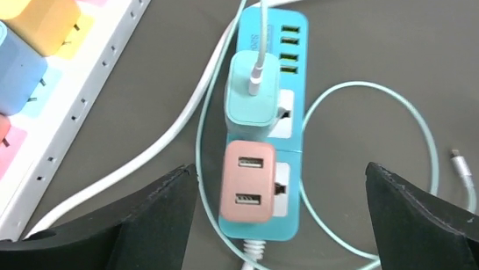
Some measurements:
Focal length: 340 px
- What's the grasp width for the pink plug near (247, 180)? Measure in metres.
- 0.026 m
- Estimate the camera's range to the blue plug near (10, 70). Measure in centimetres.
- 18.7 cm
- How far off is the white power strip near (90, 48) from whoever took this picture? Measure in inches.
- 8.8 in
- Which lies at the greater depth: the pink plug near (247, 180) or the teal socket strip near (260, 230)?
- The teal socket strip
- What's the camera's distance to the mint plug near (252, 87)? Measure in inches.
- 7.0 in
